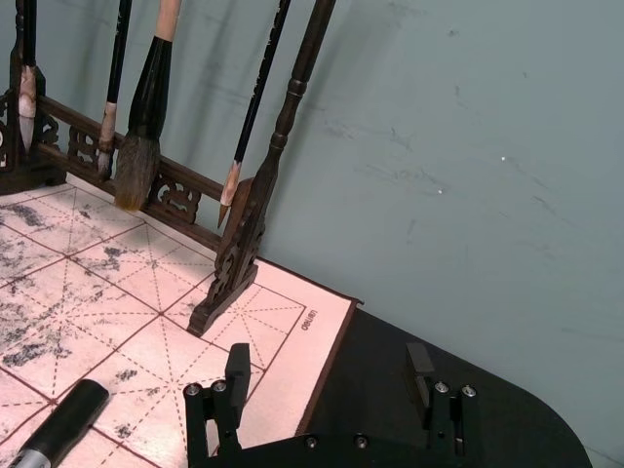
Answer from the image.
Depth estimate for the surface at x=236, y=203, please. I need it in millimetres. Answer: I'd estimate 314 mm.
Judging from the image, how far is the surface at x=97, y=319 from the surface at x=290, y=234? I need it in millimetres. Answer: About 218 mm, straight-line.
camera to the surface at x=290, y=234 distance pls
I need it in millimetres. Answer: The surface at x=290, y=234 sits about 447 mm away.
